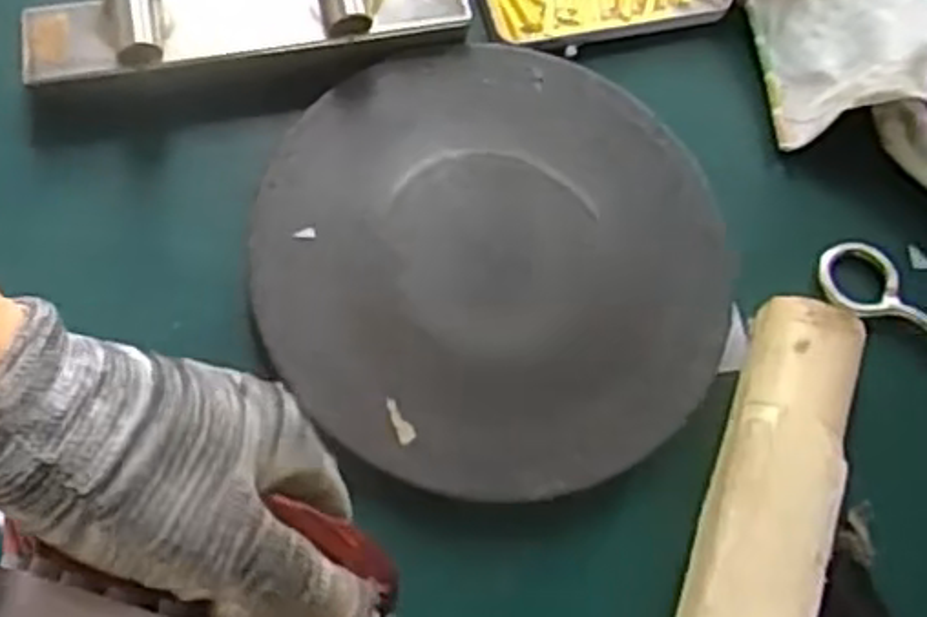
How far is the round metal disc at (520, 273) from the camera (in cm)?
46.1
